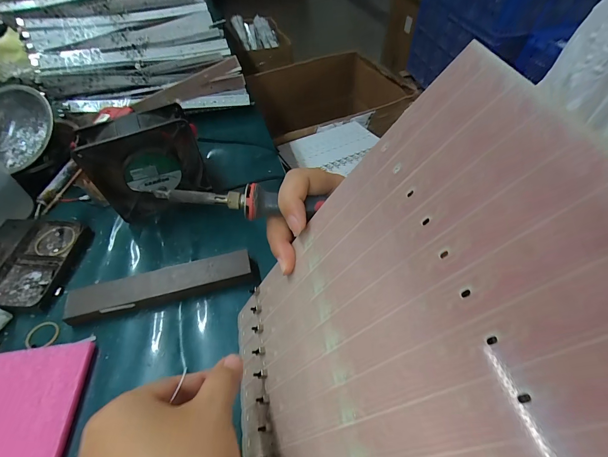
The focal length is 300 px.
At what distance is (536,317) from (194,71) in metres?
0.588

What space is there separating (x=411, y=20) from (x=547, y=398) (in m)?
2.459

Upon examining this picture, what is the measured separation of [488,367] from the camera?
10.0cm

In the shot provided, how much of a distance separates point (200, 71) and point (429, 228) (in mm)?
529

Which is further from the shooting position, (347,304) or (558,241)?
(347,304)

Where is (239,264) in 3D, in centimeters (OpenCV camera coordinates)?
(-7.0, 3.9, 32.9)

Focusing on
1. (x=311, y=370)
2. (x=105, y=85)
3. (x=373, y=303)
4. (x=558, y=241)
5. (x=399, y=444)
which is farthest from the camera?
(x=105, y=85)

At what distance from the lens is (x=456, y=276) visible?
11.5 cm

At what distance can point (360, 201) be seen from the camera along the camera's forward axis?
0.170 m

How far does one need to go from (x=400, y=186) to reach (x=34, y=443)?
1.118 feet

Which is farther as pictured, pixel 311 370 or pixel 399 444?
pixel 311 370

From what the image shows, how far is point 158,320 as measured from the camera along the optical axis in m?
0.316

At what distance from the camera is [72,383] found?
274mm

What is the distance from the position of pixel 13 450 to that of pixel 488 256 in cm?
36.5

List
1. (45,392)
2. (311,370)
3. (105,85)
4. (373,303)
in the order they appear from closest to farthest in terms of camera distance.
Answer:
1. (373,303)
2. (311,370)
3. (45,392)
4. (105,85)

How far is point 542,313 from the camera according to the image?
9.1cm

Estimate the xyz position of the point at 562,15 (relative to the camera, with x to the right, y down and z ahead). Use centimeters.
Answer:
(102.4, -84.2, 120.4)

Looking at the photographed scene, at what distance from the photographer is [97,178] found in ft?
1.106

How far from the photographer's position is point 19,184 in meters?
0.409

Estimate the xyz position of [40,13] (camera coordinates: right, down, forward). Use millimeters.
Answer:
(-424, -344, 488)

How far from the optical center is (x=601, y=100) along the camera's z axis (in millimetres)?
193

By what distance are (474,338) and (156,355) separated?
0.956 ft

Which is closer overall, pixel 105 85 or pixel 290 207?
pixel 290 207
